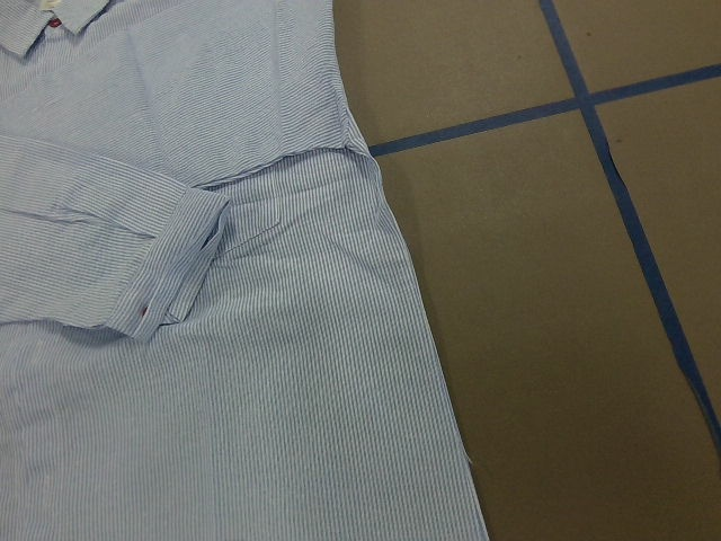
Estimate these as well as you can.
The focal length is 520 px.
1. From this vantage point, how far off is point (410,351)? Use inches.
13.0 inches
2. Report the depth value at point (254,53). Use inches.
17.4 inches
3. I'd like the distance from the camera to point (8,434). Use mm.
354 millimetres
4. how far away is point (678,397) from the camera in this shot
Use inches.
11.8 inches
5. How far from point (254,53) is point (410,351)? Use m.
0.287 metres
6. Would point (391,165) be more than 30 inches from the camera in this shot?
Nope
